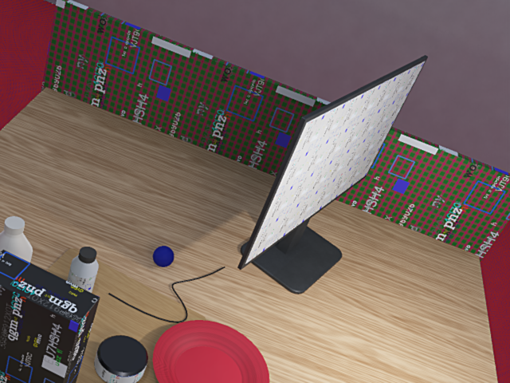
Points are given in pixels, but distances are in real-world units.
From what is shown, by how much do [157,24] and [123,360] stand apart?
3.276 meters

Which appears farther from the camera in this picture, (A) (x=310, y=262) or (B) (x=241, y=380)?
(A) (x=310, y=262)

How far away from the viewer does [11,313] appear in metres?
0.989

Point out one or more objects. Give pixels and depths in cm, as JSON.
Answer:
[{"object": "monitor", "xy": [323, 175], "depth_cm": 138.8}]

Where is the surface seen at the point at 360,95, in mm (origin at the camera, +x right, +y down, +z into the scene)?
(193, -176, 1278)

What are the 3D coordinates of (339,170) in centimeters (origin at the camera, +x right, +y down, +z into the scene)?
(17.6, -4.4, 146.5)

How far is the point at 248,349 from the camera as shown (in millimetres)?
1278

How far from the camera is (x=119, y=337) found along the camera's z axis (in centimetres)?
118.2

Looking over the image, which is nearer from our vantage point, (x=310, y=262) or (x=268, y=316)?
(x=268, y=316)

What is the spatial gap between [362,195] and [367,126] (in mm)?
370

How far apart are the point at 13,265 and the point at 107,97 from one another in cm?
83.8

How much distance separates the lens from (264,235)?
1297 mm

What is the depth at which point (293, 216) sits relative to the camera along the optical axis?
1.383 metres

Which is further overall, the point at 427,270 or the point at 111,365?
the point at 427,270

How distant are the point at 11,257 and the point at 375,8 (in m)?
3.111

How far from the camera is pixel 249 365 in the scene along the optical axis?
125.8 cm

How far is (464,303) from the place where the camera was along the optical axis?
5.376ft

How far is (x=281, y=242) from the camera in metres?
1.542
